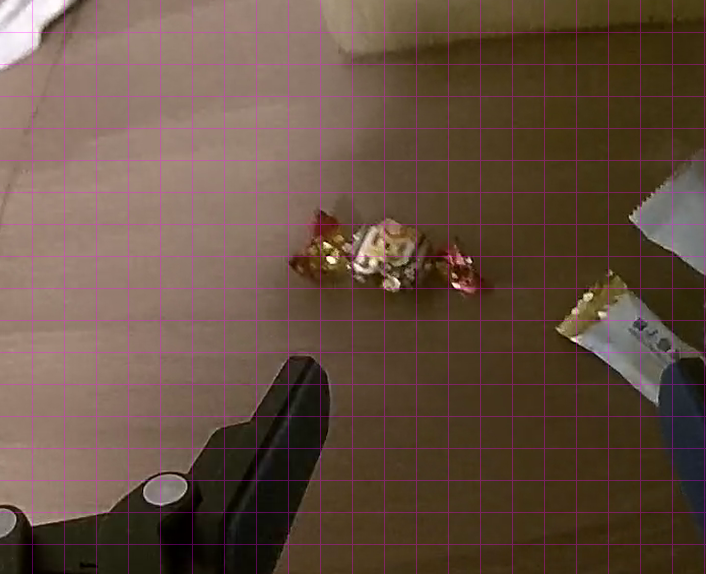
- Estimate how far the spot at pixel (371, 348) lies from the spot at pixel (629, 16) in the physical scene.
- 173 mm
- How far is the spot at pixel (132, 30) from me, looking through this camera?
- 319 mm
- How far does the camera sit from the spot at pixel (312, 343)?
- 208 mm
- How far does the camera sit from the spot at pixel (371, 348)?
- 202 mm
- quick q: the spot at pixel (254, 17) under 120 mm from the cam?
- no
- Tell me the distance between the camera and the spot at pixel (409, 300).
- 205 mm
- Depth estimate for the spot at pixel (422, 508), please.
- 176 mm
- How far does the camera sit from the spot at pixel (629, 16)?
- 225 mm
